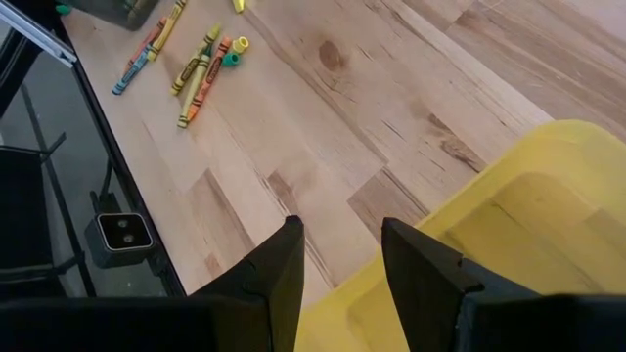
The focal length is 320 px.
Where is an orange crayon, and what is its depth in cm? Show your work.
Location: (216, 64)
Opposite edges: (188, 121), (228, 38)
Apparent size = √((228 − 188)² + (121 − 38)²) = 92 px
Real size ≈ 9.5 cm
Distance = focal length × real size / apparent size = 320 × 9.5 / 92 = 33.0 cm
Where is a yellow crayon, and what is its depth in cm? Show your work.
Location: (211, 34)
Opposite edges: (172, 93), (219, 24)
Apparent size = √((219 − 172)² + (93 − 24)²) = 83 px
Real size ≈ 9.0 cm
Distance = focal length × real size / apparent size = 320 × 9.0 / 83 = 34.7 cm
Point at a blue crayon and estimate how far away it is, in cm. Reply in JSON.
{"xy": [140, 63], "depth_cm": 38.0}
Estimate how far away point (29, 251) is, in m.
1.89
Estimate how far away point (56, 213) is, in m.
2.04
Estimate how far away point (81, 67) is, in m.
0.45
